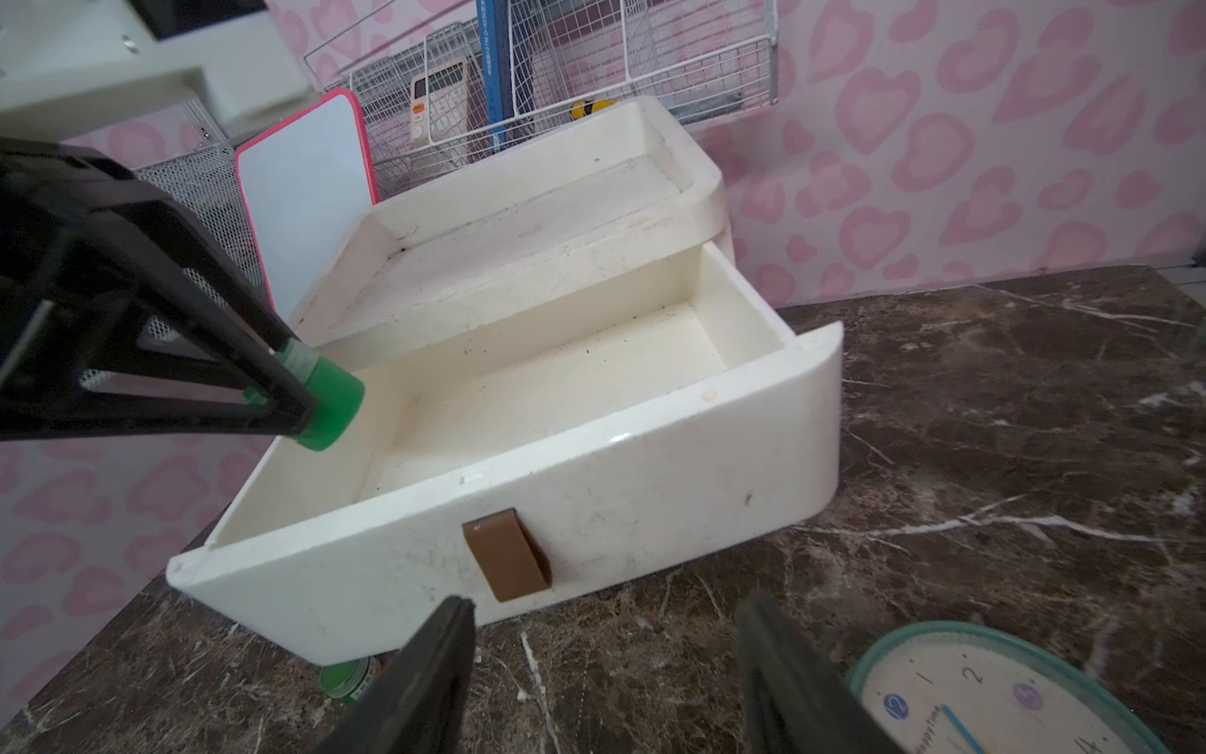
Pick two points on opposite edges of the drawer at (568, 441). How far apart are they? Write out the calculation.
Real size ≈ 25.7 cm
Edges: (168, 569), (839, 356)
Apparent size = √((839 − 168)² + (569 − 356)²) = 704 px
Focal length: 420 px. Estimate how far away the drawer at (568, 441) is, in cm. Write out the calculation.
Distance = focal length × real size ÷ apparent size = 420 × 25.7 ÷ 704 = 15.3 cm
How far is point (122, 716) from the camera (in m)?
0.406
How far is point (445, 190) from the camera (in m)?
0.372
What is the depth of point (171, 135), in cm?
62.5
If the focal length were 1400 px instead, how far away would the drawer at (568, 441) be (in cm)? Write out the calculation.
Distance = focal length × real size ÷ apparent size = 1400 × 25.7 ÷ 704 = 51.1 cm
